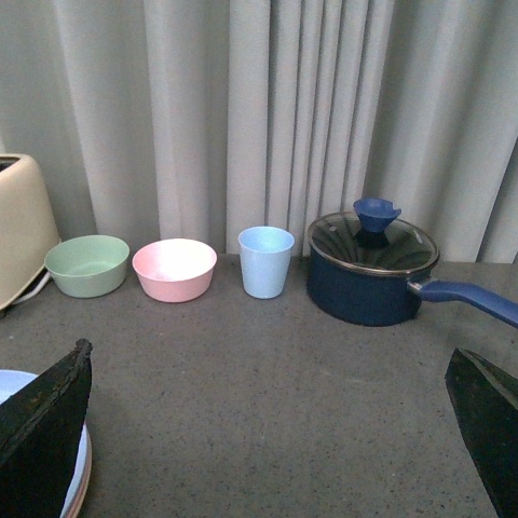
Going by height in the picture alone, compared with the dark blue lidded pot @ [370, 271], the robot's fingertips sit lower.
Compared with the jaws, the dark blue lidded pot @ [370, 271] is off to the right.
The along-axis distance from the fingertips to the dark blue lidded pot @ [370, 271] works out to 354mm.
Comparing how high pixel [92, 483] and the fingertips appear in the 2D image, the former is lower.
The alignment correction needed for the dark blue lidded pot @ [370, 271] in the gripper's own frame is 154mm to the right and 188mm down.
